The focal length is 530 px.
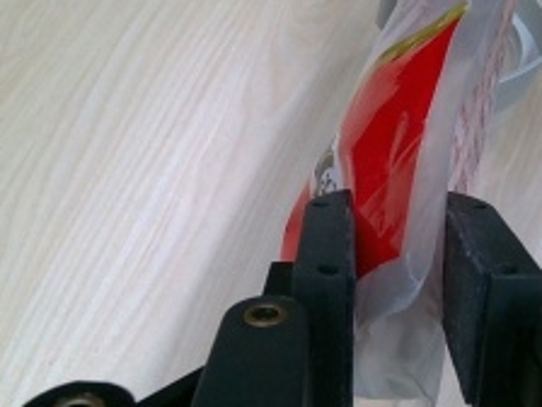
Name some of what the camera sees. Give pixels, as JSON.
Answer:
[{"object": "film", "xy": [398, 207]}]

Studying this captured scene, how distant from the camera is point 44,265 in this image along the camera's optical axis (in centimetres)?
34.9

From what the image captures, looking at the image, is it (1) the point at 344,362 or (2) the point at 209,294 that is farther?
(2) the point at 209,294

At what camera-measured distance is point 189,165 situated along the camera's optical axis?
1.199ft

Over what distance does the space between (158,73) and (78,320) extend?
17.7 cm

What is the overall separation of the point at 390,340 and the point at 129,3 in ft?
1.25

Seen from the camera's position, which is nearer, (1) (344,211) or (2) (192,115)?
(1) (344,211)

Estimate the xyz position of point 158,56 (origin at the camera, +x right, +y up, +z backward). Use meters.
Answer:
(-0.077, 0.104, -0.400)

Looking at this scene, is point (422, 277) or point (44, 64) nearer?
point (422, 277)

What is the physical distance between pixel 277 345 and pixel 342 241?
3.0 centimetres

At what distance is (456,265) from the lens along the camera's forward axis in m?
0.09

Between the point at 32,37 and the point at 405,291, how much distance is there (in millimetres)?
395

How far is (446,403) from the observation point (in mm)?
291

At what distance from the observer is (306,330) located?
73 mm

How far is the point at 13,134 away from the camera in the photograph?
38.7 centimetres

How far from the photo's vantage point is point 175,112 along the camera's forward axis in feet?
1.25

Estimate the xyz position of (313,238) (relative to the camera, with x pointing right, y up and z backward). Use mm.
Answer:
(8, -6, -96)

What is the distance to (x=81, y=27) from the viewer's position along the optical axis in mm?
415
